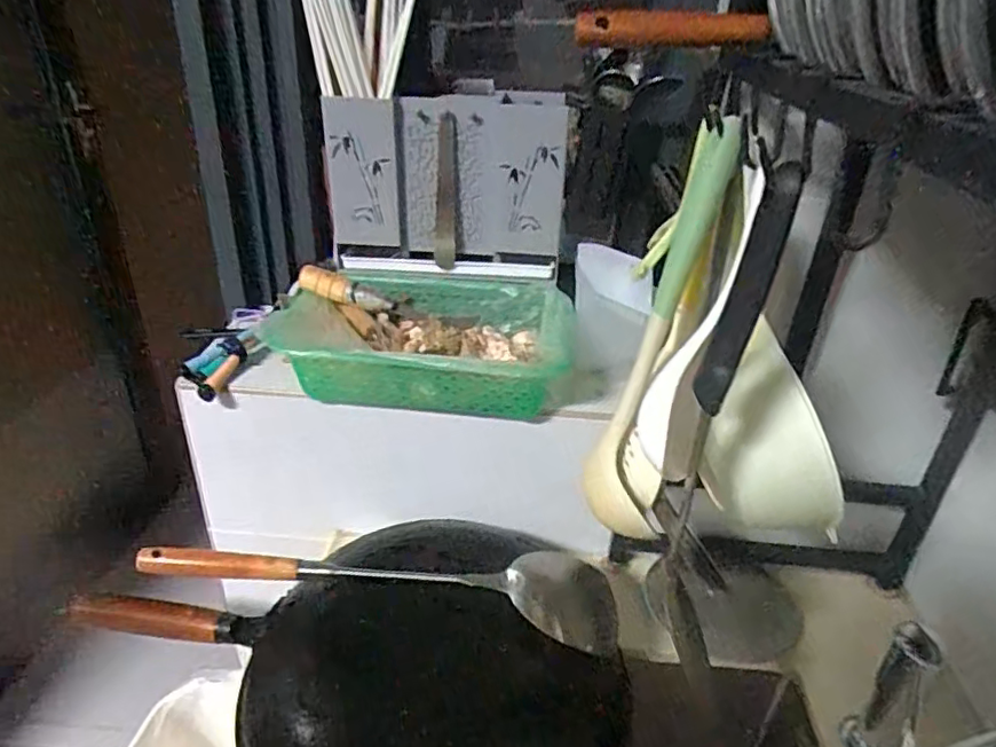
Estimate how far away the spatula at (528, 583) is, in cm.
53.0
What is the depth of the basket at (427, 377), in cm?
59.8
